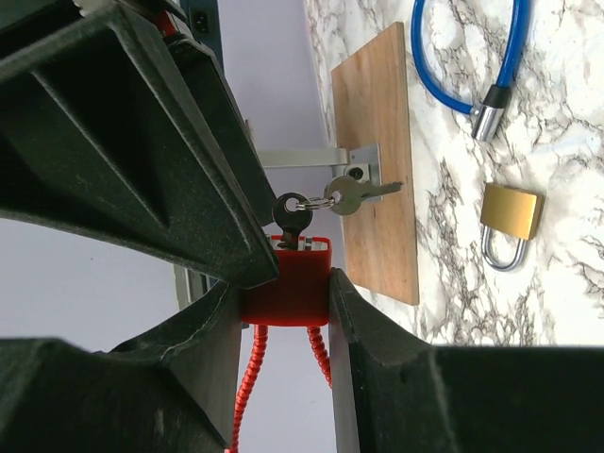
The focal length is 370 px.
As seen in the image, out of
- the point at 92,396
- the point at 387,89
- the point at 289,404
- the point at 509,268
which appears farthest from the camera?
the point at 289,404

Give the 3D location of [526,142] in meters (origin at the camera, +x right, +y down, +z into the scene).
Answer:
(0.241, -0.097, 0.399)

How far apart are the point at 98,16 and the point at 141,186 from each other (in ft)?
0.13

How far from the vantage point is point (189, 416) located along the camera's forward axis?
0.234 feet

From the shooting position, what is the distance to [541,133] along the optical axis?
0.38m

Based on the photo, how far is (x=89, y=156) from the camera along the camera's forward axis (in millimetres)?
96

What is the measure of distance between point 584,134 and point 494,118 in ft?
0.30

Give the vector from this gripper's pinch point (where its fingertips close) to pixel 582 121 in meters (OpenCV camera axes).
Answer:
(0.268, -0.122, 0.195)

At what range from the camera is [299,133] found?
2.726ft

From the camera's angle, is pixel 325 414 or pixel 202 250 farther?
pixel 325 414

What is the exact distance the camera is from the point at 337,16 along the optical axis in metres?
0.73

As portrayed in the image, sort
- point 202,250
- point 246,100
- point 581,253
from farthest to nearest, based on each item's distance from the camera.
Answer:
1. point 246,100
2. point 581,253
3. point 202,250

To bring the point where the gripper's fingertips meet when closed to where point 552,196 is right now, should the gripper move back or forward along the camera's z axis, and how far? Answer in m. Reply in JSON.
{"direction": "forward", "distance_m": 0.230}

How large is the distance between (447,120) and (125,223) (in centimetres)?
48.6

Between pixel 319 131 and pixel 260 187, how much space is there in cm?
70.7

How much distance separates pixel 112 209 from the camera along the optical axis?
0.339 ft

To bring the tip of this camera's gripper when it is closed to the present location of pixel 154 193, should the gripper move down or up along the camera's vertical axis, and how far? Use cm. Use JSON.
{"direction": "up", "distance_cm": 2.9}

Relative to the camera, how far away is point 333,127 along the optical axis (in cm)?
80.5

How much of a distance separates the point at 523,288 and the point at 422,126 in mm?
265

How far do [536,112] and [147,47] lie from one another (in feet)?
1.38

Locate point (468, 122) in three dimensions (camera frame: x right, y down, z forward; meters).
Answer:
(0.208, -0.138, 0.467)

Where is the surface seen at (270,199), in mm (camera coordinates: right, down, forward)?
(-16, -15, 177)

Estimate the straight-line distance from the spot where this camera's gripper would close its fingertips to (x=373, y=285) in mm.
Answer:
577

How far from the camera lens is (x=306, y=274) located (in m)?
0.13

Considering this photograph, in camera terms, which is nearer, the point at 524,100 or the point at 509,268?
the point at 524,100

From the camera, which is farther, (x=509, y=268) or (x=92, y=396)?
(x=509, y=268)

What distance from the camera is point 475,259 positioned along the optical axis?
0.48 meters
